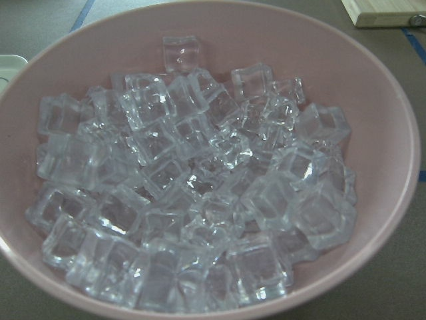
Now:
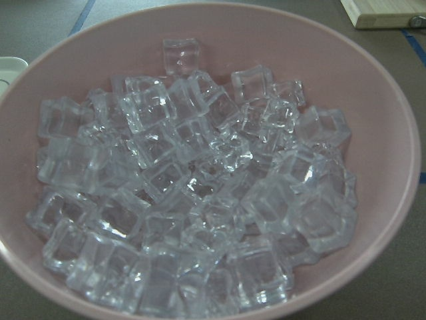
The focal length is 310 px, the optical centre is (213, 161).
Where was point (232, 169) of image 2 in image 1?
[232, 166]
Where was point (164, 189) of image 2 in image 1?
[164, 186]
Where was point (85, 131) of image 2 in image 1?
[85, 127]
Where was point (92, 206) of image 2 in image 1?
[91, 202]
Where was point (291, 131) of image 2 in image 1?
[291, 129]
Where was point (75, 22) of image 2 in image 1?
[75, 20]
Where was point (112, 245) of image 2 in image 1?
[111, 240]
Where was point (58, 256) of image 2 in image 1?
[57, 252]
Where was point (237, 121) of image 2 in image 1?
[237, 119]
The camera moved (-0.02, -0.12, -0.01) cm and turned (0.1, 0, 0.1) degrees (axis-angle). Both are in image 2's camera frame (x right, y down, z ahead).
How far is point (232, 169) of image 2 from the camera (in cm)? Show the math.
In image 1: (232, 166)
Lens distortion: small
With the camera's turn undone = (232, 166) rotated by (-0.1, 0, -0.1) degrees = (232, 167)
Parallax in y = 167 - 169 = -2 px, too small to triangulate
Depth by eye ≈ 18.3 cm
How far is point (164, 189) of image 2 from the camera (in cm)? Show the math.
In image 1: (164, 186)
Lens distortion: small
With the camera's turn undone = (164, 186) rotated by (-0.1, 0, -0.1) degrees = (164, 187)
Parallax in y = 187 - 189 = -2 px, too small to triangulate
Depth by eye ≈ 17.6 cm
